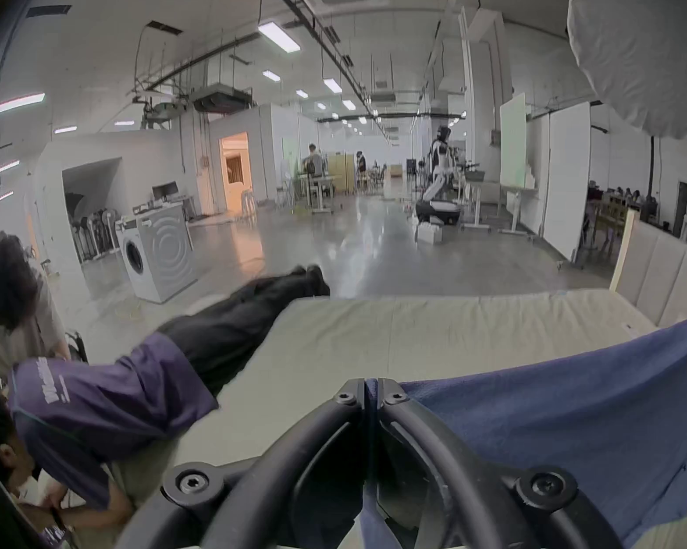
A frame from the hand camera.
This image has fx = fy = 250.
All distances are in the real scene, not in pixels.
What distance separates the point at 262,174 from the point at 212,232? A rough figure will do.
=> About 2.6 m
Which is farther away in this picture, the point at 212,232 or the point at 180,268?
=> The point at 212,232
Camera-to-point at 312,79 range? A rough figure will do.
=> About 5.6 m
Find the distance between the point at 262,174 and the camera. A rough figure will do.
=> About 6.4 m
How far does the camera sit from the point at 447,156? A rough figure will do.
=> About 3.3 m
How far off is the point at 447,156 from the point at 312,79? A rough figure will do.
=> About 5.1 m
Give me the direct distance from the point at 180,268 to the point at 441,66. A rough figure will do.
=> About 7.3 m
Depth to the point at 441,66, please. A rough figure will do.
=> About 4.8 m
